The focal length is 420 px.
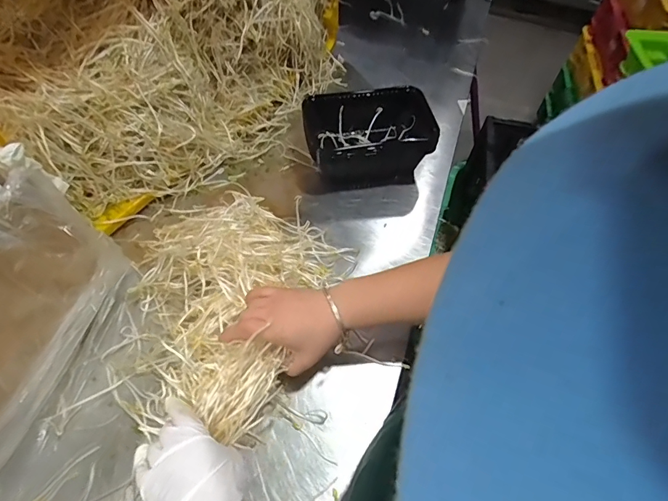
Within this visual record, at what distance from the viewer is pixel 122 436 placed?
43.8 centimetres

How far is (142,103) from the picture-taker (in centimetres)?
53.2

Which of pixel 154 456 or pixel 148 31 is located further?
pixel 148 31

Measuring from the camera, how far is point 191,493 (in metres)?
0.336

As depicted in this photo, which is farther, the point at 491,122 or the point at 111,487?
the point at 491,122

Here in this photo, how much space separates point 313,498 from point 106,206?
1.445 ft

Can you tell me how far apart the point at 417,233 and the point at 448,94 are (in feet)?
1.047

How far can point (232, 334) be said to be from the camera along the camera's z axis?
43.1 centimetres

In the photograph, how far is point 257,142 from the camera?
26.12 inches

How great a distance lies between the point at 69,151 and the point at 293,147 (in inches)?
11.92

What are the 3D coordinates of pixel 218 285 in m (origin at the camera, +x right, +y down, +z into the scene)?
(-0.139, 0.042, 0.501)

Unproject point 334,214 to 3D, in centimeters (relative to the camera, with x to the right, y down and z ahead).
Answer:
(0.1, -5.2, 60.4)

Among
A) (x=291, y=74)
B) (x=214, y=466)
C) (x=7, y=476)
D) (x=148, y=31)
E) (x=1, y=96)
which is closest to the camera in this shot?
(x=214, y=466)

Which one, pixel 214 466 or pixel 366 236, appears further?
pixel 366 236

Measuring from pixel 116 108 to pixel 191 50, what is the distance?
0.459ft

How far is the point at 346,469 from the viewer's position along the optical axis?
434 mm

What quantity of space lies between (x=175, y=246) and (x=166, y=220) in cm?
9.4

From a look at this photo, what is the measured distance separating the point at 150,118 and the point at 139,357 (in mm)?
302

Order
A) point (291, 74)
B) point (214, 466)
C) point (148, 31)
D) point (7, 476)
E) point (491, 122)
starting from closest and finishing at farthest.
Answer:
point (214, 466) → point (7, 476) → point (148, 31) → point (291, 74) → point (491, 122)

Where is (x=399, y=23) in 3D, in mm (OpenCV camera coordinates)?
(142, -491, 896)

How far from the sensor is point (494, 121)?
832 mm

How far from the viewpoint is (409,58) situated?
0.816 m

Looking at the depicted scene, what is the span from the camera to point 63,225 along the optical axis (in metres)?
0.391
